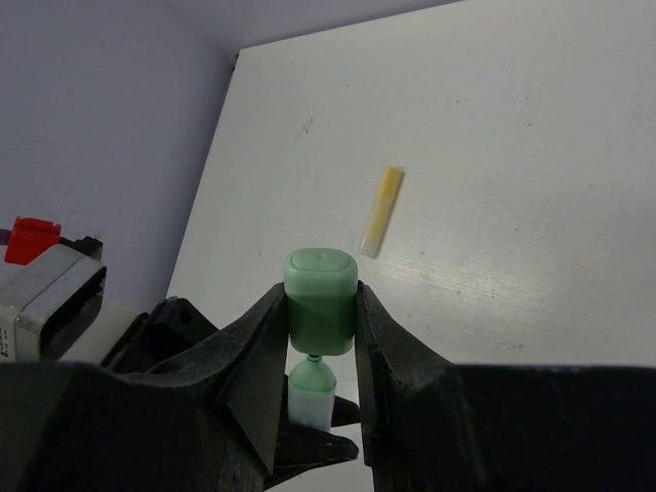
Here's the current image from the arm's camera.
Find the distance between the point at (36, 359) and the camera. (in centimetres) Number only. 17
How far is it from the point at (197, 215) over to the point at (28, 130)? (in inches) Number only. 11
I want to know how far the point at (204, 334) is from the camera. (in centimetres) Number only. 22
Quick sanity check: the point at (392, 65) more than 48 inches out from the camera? Nope.
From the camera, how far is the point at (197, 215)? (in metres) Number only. 0.77
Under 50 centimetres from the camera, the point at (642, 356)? Yep.
